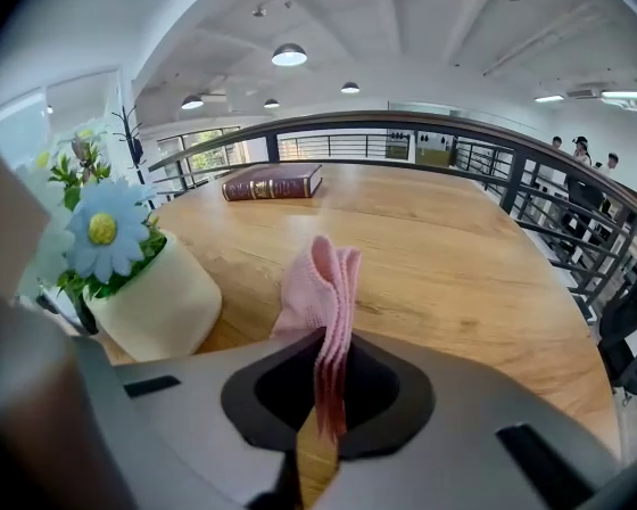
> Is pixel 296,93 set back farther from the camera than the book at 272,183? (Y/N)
Y
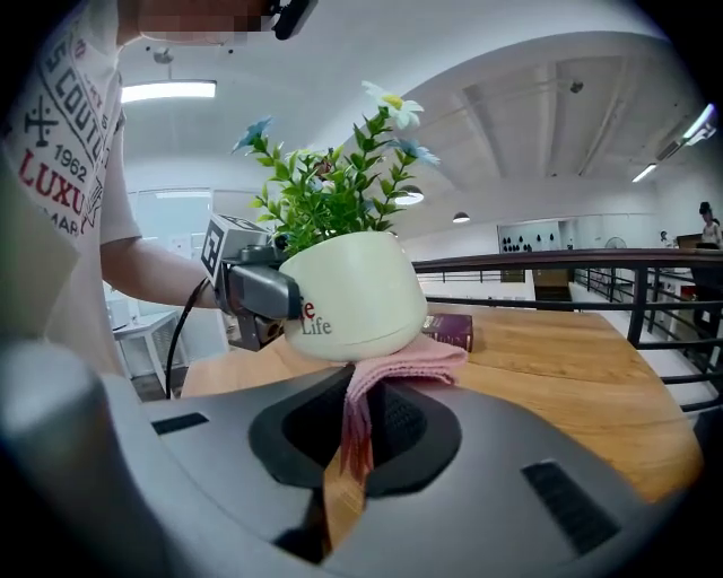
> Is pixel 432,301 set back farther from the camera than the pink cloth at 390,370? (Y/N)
Y
